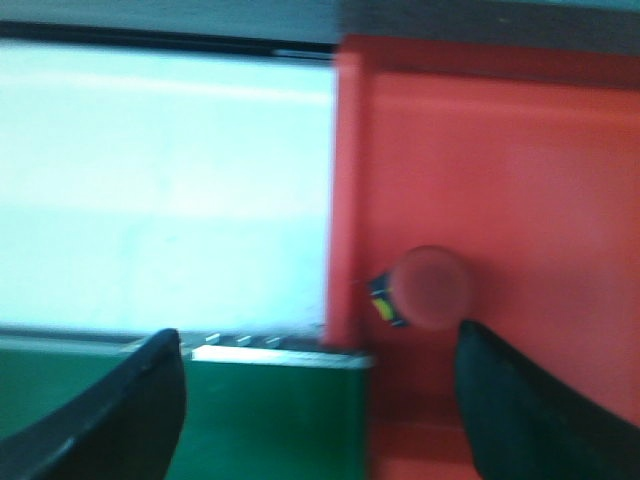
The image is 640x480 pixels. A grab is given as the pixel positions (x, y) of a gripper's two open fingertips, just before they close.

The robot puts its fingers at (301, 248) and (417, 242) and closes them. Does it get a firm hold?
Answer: No

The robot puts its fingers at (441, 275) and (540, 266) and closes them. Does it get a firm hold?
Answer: No

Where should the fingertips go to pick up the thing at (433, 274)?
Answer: [[403, 232], [430, 350]]

